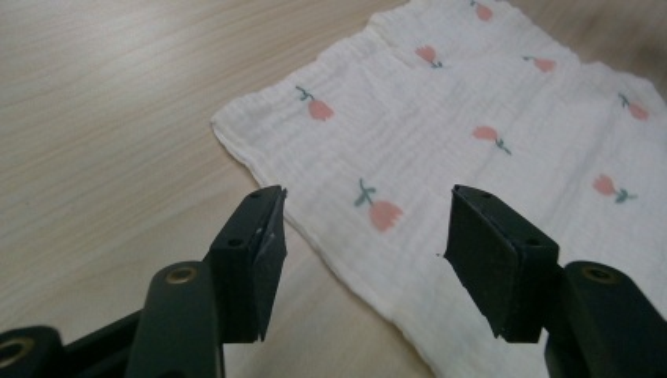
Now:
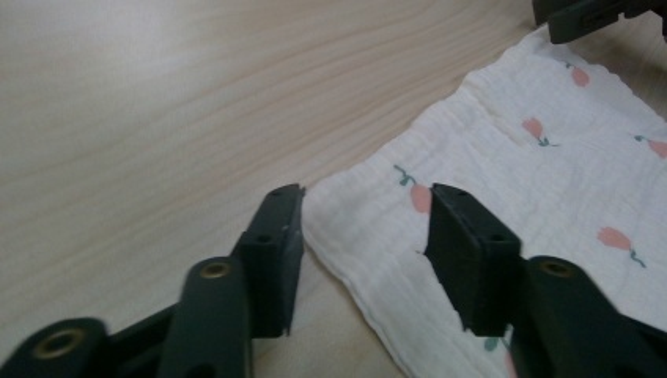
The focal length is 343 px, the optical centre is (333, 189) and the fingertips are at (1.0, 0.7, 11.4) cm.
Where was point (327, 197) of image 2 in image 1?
[237, 110]
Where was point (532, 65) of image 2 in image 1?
[438, 5]
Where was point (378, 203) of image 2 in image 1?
[280, 114]
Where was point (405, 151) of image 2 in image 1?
[307, 77]
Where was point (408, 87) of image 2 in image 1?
[318, 29]
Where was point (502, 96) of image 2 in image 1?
[402, 31]
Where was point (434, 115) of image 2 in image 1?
[337, 49]
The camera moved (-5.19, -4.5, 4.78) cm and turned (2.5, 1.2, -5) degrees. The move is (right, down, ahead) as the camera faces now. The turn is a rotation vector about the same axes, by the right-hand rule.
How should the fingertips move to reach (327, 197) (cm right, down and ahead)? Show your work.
Match in image 1: (237, 110)
Lens distortion: small
Without the rotation = (237, 110) rotated by (-2.5, -1.2, 5) degrees = (237, 117)
Parallax in x = 237 - 327 = -90 px
Pixels from centre = 237 - 333 = -96 px
Depth = (focal length * move right - pixels from centre * move ahead) / parallax = (343 * (-5.19) - (-96) * 4.78) / (-90) = (-1780.17 - (-458.88)) / (-90) = -1321.29 / (-90) = 14.7 cm
Right of the camera = (x - centre x) * depth / focal length = (327 - 333) * 14.7 / 343 = -0.3 cm
Down from the camera = (y - centre y) * depth / focal length = (197 - 189) * 14.7 / 343 = 0.3 cm
From the fingertips = (right, down, depth) - fingertips = (-0.3, 0.3, 14.7) - (1.0, 0.7, 11.4) = (-1.3, -0.4, 3.3) cm
Between the fingers? no
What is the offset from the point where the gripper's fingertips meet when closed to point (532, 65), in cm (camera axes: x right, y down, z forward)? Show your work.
Match in image 1: (438, 5)
Lens distortion: small
Without the rotation = (438, 5) rotated by (-2.5, -1.2, 5) degrees = (443, 34)
Parallax in x = 443 - 532 = -89 px
Pixels from centre = 443 - 333 = 110 px
Depth = (focal length * move right - pixels from centre * move ahead) / parallax = (343 * (-5.19) - 110 * 4.78) / (-89) = (-1780.17 - 525.8) / (-89) = -2305.97 / (-89) = 25.9 cm
Right of the camera ~ 15.1 cm
Down from the camera ~ -9.5 cm
From the fingertips = (right, down, depth) - fingertips = (15.1, -9.5, 25.9) - (1.0, 0.7, 11.4) = (14.1, -10.2, 14.5) cm
Between the fingers? no
